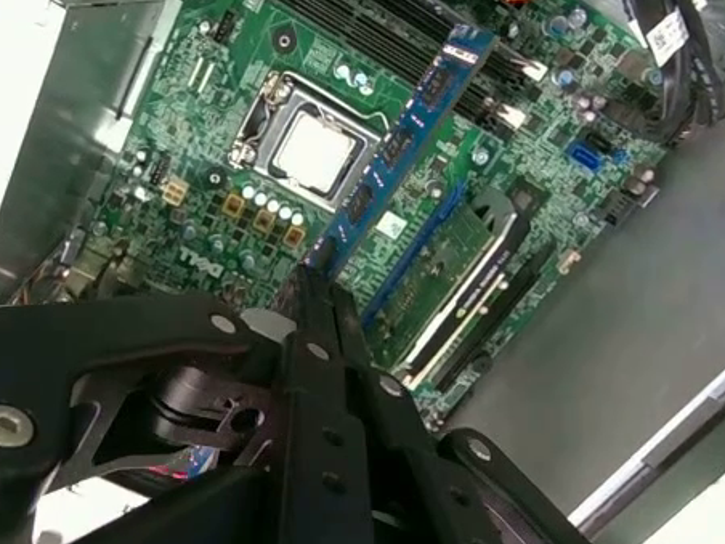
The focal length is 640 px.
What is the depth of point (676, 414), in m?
0.221
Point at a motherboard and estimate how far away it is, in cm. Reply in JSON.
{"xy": [283, 84], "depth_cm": 30.9}
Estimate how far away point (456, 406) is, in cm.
40.1
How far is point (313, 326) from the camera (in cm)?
14.0
